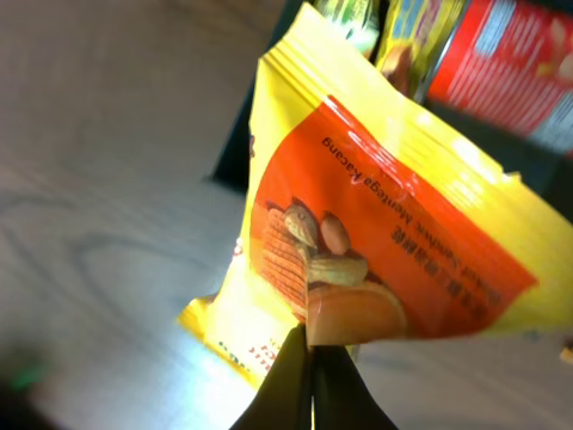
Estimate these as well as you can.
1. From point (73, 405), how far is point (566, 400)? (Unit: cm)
40
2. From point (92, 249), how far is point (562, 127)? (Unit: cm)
35
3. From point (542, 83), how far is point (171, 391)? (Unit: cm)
34
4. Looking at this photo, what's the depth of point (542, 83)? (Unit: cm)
19
